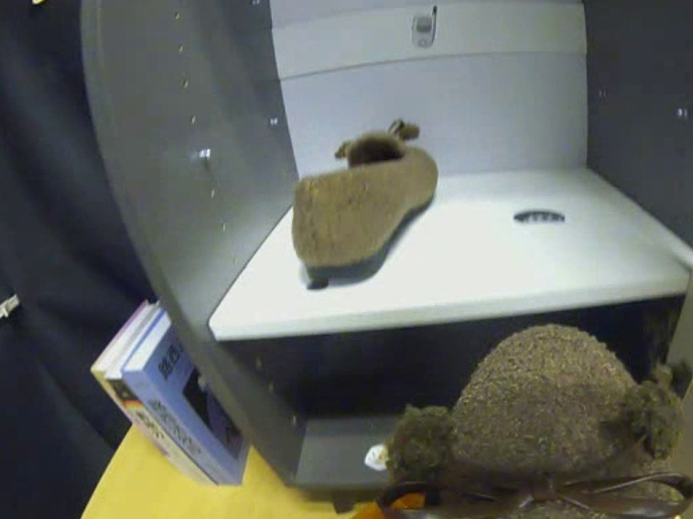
The range from the camera to the open shoe cabinet at pixel x=159, y=116 is 25.1 centimeters.
The range from the camera to the white shelf at pixel x=462, y=270 is 29.3 centimeters.
The range from the camera to the spot at x=179, y=410 is 42.7 centimeters.
The range from the camera to the spot at x=569, y=167 is 45.4 centimeters.
The range from the camera to the spot at x=349, y=387 is 45.7 centimeters.
The range from the camera to the spot at x=692, y=178 is 23.0 centimeters.
The camera is separated from the spot at x=151, y=324 by 46.5 centimeters.
